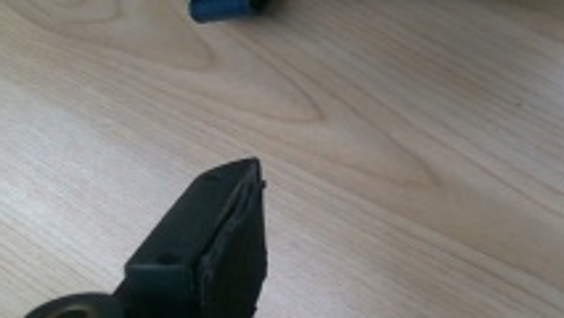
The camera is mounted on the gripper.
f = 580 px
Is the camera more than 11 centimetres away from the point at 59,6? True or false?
True
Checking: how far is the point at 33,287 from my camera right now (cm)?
19.1
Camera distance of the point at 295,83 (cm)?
17.7
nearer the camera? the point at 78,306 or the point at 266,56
point at 78,306
